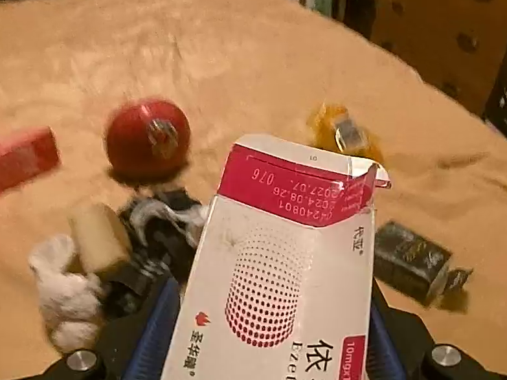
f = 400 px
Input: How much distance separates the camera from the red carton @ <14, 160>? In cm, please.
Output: 30.7 centimetres.
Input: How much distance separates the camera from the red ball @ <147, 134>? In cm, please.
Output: 31.8 centimetres.
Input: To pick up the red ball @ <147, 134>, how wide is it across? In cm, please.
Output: 7.4 centimetres.
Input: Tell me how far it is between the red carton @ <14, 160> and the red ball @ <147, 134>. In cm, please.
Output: 13.1 centimetres.
